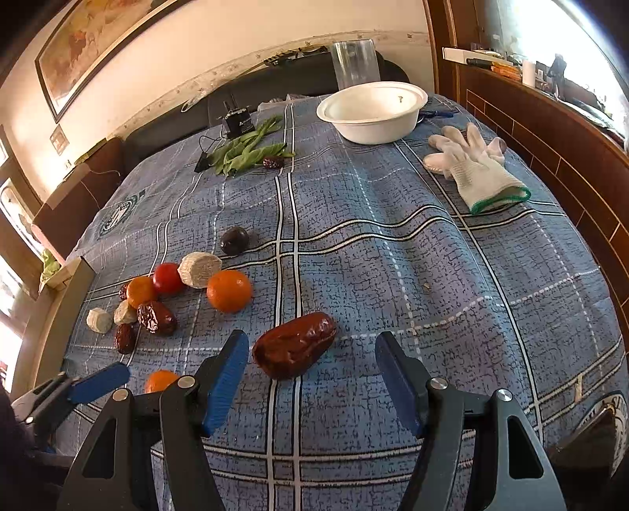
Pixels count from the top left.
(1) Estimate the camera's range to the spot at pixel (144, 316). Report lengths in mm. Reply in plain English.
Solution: From where the picture was taken, the spot at pixel (144, 316) is about 158 mm away.
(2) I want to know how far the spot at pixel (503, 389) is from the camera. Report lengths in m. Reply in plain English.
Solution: The camera is separated from the spot at pixel (503, 389) by 0.060 m.
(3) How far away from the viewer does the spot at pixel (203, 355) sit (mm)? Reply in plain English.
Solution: The z-distance from the camera to the spot at pixel (203, 355) is 151 mm.
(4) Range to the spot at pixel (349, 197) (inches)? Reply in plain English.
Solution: The range from the camera to the spot at pixel (349, 197) is 8.0 in.
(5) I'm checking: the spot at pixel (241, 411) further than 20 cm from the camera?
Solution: No
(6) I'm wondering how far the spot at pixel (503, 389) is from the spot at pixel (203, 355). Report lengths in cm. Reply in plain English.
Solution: Between the spot at pixel (203, 355) and the spot at pixel (503, 389), the distance is 17.4 cm.
